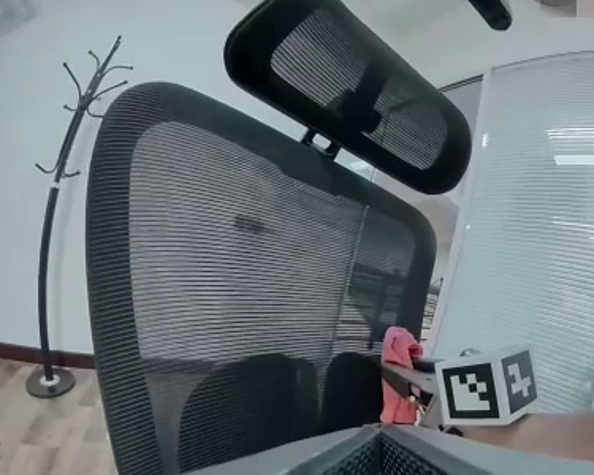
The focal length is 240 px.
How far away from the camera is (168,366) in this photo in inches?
8.05

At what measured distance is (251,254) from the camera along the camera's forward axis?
0.925 ft

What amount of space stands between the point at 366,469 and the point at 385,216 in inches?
15.20

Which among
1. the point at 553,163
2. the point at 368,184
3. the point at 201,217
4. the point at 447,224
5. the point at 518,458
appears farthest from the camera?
the point at 447,224

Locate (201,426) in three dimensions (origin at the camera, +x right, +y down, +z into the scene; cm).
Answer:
(-10.7, 17.5, 19.4)

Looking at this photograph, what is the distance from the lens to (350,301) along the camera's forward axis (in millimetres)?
327

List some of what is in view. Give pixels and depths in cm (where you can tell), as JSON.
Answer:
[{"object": "backrest", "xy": [246, 306], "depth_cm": 26.0}, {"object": "cloth", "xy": [398, 344], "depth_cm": 28.4}, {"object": "coat stand", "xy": [46, 257]}]

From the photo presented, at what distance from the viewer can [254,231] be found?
0.292 meters

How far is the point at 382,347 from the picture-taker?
33.1 cm

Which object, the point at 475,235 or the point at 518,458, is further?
the point at 475,235

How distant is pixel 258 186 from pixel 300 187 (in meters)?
0.058

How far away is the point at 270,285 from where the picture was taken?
280 mm

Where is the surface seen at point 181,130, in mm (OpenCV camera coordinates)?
(-131, -121, 274)

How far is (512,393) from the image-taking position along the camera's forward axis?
113 millimetres

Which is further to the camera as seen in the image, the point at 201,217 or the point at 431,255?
the point at 431,255

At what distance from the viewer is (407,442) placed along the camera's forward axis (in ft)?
0.205

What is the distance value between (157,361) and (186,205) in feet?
0.508

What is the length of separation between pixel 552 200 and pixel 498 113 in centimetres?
65.7
